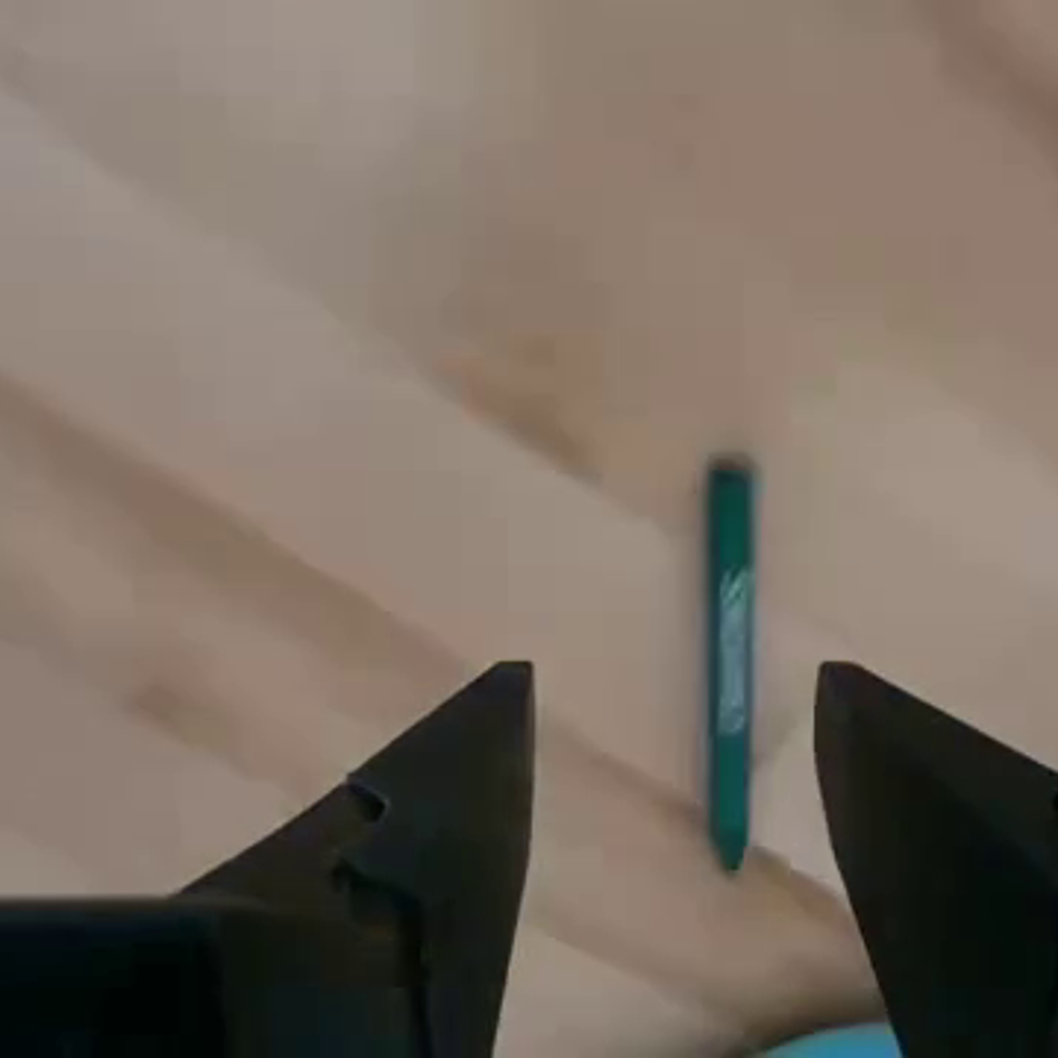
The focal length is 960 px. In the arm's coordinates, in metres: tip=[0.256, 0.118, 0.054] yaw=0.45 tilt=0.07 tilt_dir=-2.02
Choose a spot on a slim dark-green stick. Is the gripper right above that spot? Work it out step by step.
Slim dark-green stick: at (727, 662)
Where the gripper would land: (678, 499)
Error right in the image: about 0.010 m
Error up in the image: about -0.032 m
Image right, in the arm's axes = (cos(yaw), sin(yaw)) = (cos(0.45), sin(0.45)) = (0.900, 0.435)
Image up, in the arm's axes = (-sin(yaw), cos(yaw)) = (-0.435, 0.900)
Move = error right * image right + error up * image up = 0.010 * (0.900, 0.435) + (-0.032) * (-0.435, 0.900) = (0.023, -0.024) m
Goal = tip + move = (0.256, 0.118) + (0.023, -0.024) = (0.279, 0.094) m
Distance to move = sqrt(0.023^2 + (-0.024)^2) = 0.033 m
Lined up (within 0.02 m)? 0.033 >= 0.02, so no
